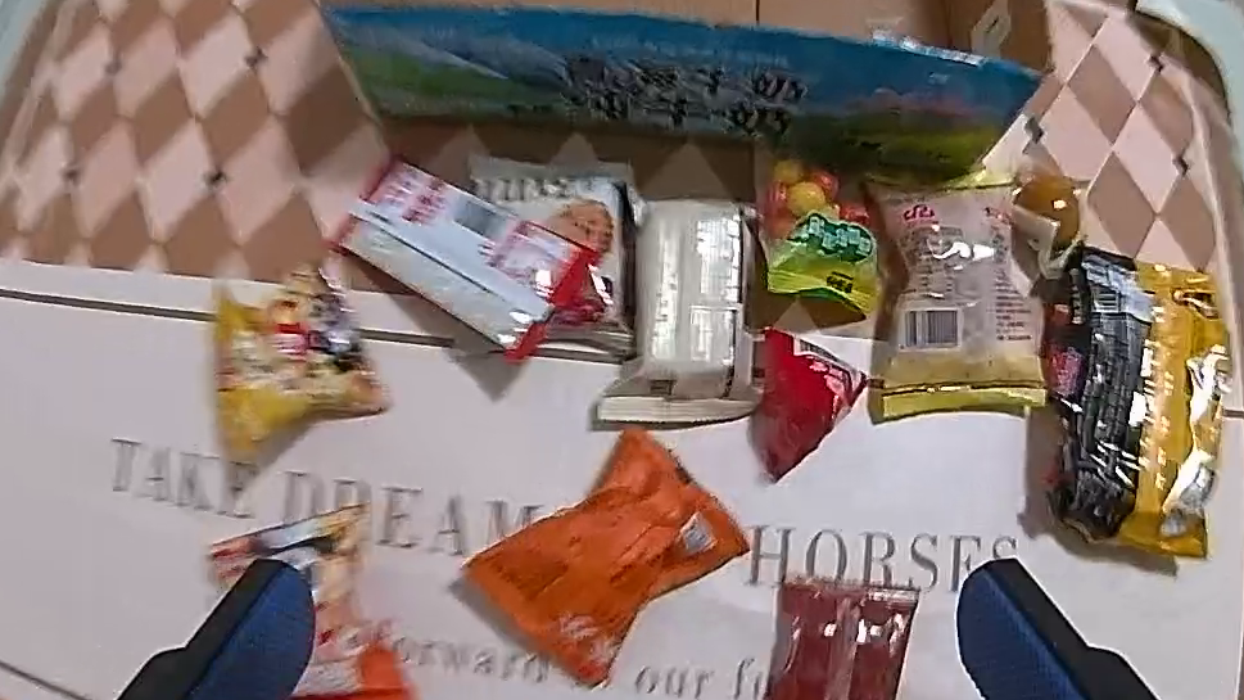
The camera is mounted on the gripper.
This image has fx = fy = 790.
[request] From the camera's angle, does the red-white packet near (474, 265) head right if it's pushed away from the white pack?
[reply] no
[request] If the arm swaps the places of the red-white packet near (474, 265) and the white pack, which way does the white pack travel in the image, right or left?
[reply] left
